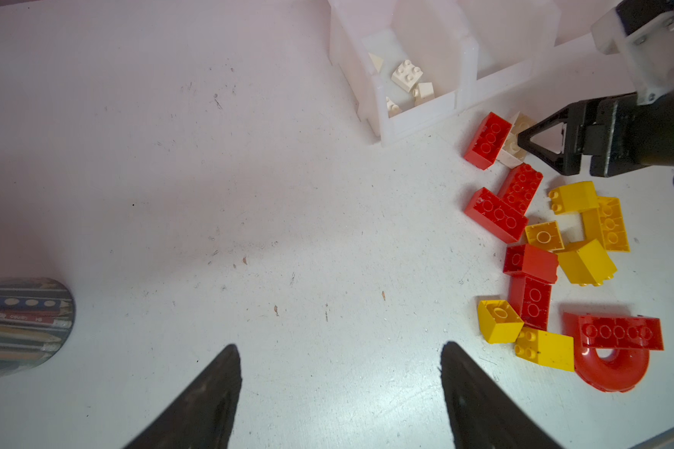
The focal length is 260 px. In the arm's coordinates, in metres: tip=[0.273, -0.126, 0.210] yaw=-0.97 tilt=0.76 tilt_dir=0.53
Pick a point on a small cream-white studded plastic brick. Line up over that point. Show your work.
Small cream-white studded plastic brick: at (407, 73)
Where the gripper would land: (321, 320)
Offset right in the picture ≈ 0.115 m
Offset up in the picture ≈ 0.300 m
Picture right, in the arm's axes = (cos(yaw), sin(yaw)) = (cos(-0.97), sin(-0.97)) = (0.565, -0.825)
Picture up, in the arm's axes = (-sin(yaw), cos(yaw)) = (0.825, 0.565)
Move = offset right * picture right + offset up * picture up = 0.115 * (0.565, -0.825) + 0.300 * (0.825, 0.565) = (0.312, 0.075) m
Goal = tip + move = (0.273, -0.126) + (0.312, 0.075) = (0.585, -0.051) m
Length of the move = sqrt(0.312^2 + 0.075^2) = 0.321 m
Lined up before the move (within 0.02 m)? 0.321 >= 0.02, so no
